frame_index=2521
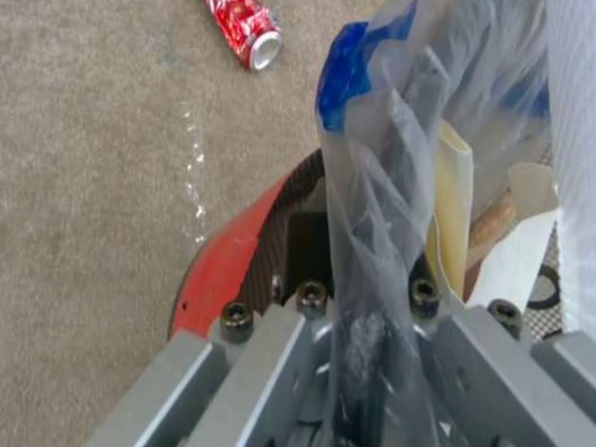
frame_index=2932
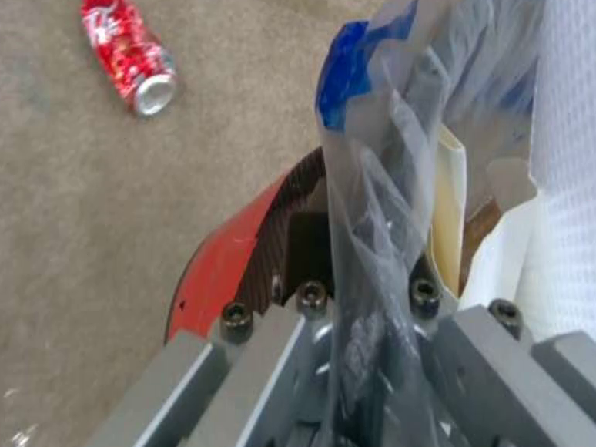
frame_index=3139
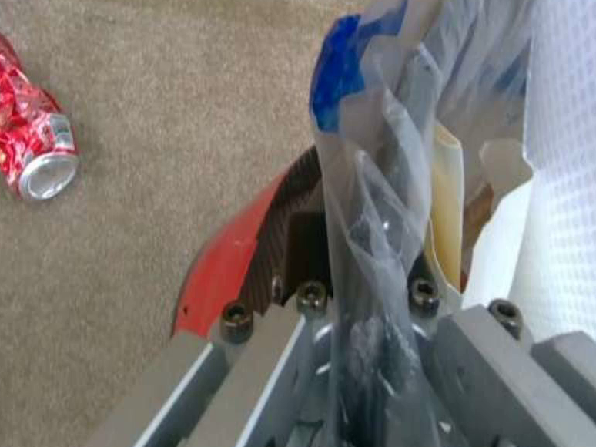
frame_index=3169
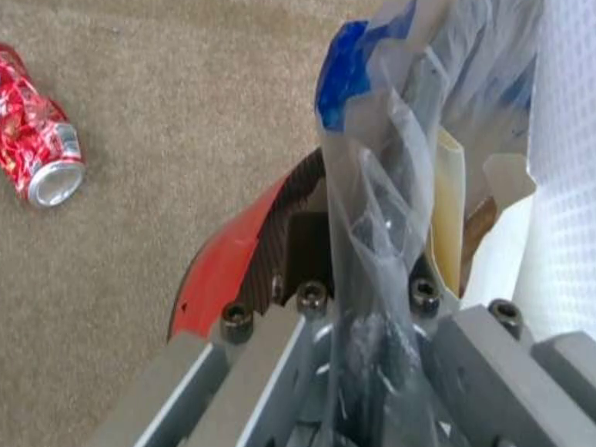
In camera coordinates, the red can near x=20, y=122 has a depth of 376mm.
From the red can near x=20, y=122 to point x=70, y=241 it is 100mm.
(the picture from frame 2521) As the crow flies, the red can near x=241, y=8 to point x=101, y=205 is 270mm.
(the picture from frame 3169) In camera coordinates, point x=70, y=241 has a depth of 399mm.
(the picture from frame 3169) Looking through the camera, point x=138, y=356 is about 394mm away.
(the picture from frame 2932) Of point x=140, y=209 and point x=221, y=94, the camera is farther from point x=221, y=94.
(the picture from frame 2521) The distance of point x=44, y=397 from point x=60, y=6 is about 348mm.
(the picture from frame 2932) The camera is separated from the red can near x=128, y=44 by 454mm.
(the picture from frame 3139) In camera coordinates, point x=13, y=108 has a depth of 365mm.
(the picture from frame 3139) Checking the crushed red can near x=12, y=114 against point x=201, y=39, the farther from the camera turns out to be point x=201, y=39.
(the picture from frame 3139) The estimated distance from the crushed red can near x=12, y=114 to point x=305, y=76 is 344mm.
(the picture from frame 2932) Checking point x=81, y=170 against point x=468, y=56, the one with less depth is point x=468, y=56.
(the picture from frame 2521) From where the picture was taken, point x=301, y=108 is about 556mm away.
